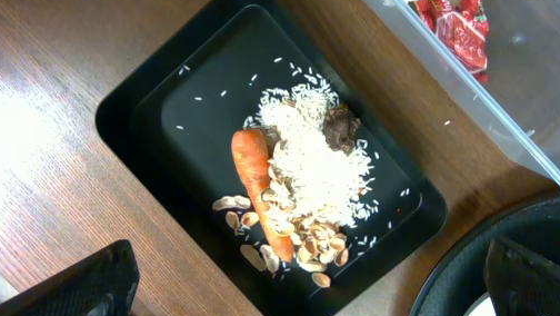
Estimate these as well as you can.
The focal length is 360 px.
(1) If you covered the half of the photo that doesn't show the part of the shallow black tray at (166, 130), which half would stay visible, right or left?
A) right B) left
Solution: B
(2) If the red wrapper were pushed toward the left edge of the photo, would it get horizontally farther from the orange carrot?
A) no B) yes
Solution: A
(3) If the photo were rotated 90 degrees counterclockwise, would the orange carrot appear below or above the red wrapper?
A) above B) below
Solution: B
